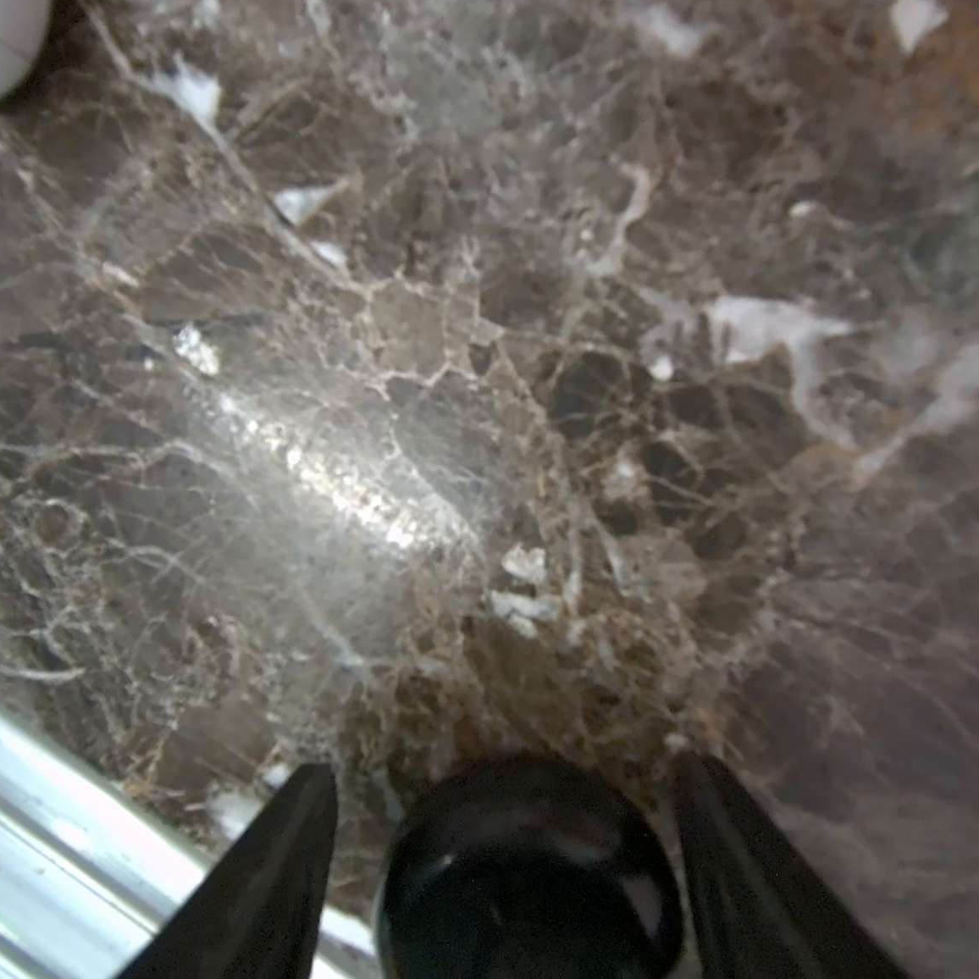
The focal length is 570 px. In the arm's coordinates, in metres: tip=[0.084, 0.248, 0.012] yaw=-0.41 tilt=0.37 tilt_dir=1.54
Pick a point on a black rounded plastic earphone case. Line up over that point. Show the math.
Black rounded plastic earphone case: at (501, 906)
Where the gripper would land: (501, 797)
Offset right in the image: about 0.003 m
Offset up in the image: about -0.006 m
Image right, in the arm's axes = (cos(yaw), sin(yaw)) = (cos(-0.41), sin(-0.41)) = (0.917, -0.399)
Image up, in the arm's axes = (-sin(yaw), cos(yaw)) = (0.399, 0.917)
Move = offset right * image right + offset up * image up = 0.003 * (0.917, -0.399) + (-0.006) * (0.399, 0.917) = (0.000, -0.007) m
New position = tip + move = (0.084, 0.248) + (0.000, -0.007) = (0.084, 0.241) m
Distance to move = sqrt(0.000^2 + (-0.007)^2) = 0.007 m
Already lined up (within 0.02 m)? 0.007 < 0.02, so yes
